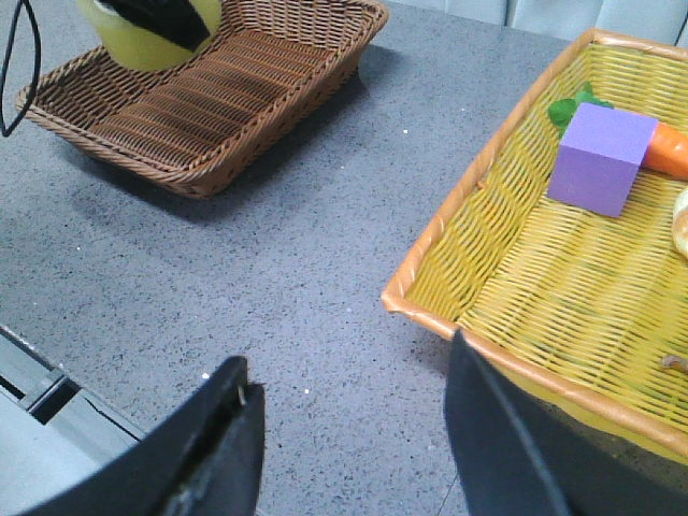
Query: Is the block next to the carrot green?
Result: No, the block next to the carrot is purple.
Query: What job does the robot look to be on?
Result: Probably moving items between baskets
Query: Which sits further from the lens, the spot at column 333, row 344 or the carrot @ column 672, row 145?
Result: carrot @ column 672, row 145
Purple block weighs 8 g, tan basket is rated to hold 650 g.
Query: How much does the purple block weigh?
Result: 8 g
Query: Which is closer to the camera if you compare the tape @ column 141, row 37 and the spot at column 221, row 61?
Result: tape @ column 141, row 37
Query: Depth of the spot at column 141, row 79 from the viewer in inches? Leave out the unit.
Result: 23.5
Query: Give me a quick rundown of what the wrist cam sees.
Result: Two baskets sit on a speckled grey surface, a dark brown one at upper left and a lighter tan one on the right. The tan one holds a purple block, a carrot with a green top and a couple of partly visible items. A yellow-green object with a black part hangs over the brown one, and dark gripper fingers show at the bottom edge.
